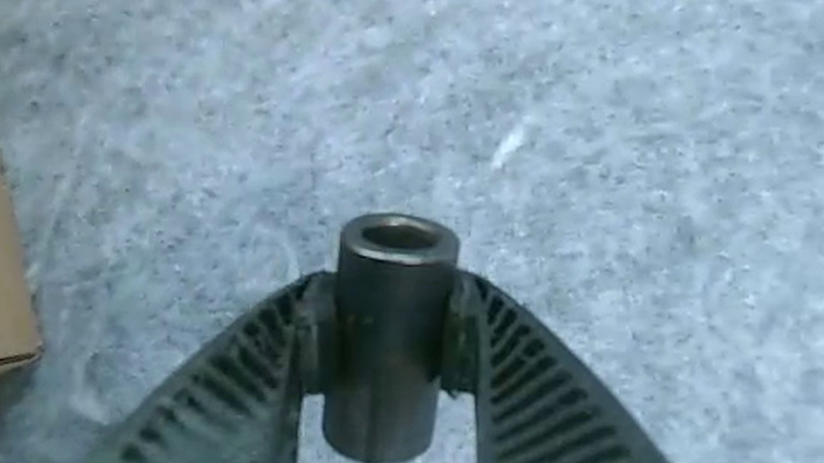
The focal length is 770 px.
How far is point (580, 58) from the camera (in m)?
0.17
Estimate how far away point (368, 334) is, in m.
0.12
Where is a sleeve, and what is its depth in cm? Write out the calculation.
Position in the image: (383, 380)
Opposite edges: (335, 332), (443, 346)
Apparent span = √((443 − 335)² + (346 − 332)²) = 109 px
True span ≈ 1.7 cm
Depth = focal length × true span ÷ apparent span = 770 × 1.7 ÷ 109 = 12.0 cm
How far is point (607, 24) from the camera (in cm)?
17.0
